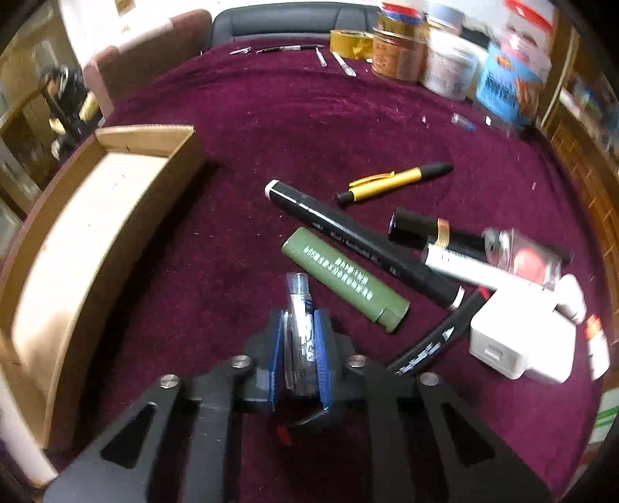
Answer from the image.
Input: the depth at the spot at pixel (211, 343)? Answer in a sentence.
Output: It's about 4.9in away.
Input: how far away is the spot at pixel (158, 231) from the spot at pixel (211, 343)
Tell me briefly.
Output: Estimated: 3.8in.
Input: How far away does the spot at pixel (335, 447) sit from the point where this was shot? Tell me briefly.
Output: 3.8in or so.
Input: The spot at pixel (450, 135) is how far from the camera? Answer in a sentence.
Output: I'd say 8.3in.
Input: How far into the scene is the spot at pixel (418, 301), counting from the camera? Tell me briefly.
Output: 5.1in.
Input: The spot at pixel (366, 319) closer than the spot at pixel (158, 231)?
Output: yes
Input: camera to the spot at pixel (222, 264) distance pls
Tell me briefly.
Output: Maybe 5.9in.
